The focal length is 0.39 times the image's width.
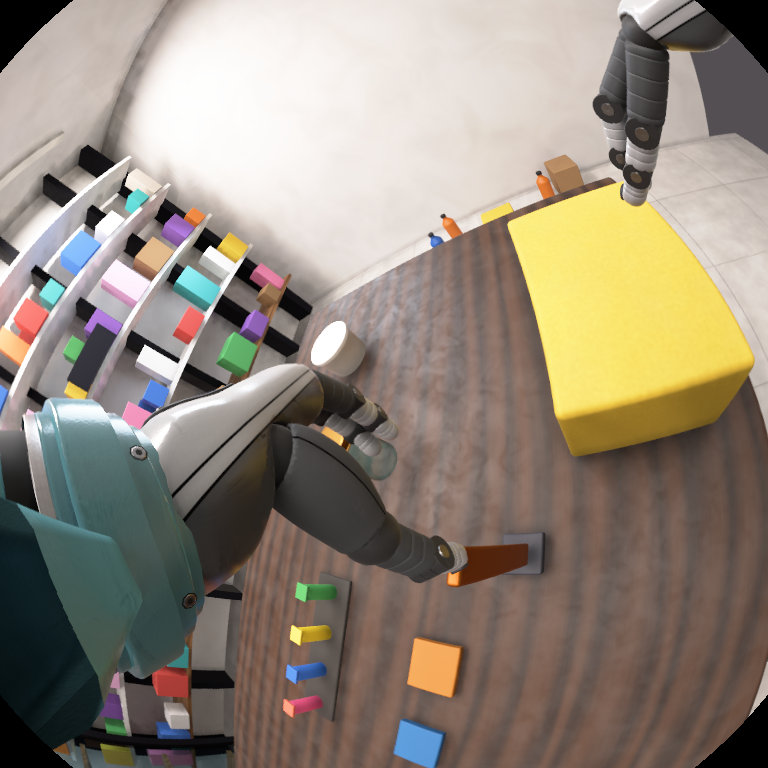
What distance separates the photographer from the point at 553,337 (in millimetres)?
242

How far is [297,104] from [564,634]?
2542 mm

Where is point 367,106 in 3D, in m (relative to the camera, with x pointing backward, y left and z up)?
(-1.334, 0.107, 1.799)

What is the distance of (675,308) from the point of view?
0.163 meters

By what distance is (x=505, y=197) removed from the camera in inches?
71.03

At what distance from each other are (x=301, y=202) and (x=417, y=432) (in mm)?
2328

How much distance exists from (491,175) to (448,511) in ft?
7.282

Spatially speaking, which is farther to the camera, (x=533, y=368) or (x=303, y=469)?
(x=533, y=368)

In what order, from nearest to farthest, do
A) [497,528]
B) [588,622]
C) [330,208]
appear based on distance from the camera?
1. [588,622]
2. [497,528]
3. [330,208]

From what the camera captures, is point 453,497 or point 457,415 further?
point 457,415

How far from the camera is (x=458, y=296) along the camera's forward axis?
0.558m

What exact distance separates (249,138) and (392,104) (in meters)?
1.070

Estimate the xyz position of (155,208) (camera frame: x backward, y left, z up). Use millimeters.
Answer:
(-1549, 1783, 1369)

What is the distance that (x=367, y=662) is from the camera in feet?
1.033

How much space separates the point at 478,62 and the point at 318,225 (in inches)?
71.08

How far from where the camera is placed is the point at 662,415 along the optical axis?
0.184 meters

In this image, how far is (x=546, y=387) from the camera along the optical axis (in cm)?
36.4

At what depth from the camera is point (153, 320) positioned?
66.46 inches

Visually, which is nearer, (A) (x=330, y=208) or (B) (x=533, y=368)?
(B) (x=533, y=368)

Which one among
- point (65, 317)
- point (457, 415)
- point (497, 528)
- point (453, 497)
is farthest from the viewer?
point (65, 317)

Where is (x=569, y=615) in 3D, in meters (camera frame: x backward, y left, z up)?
(-0.210, -0.203, -0.253)

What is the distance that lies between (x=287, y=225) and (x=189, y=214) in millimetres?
887

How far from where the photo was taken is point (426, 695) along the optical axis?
239mm
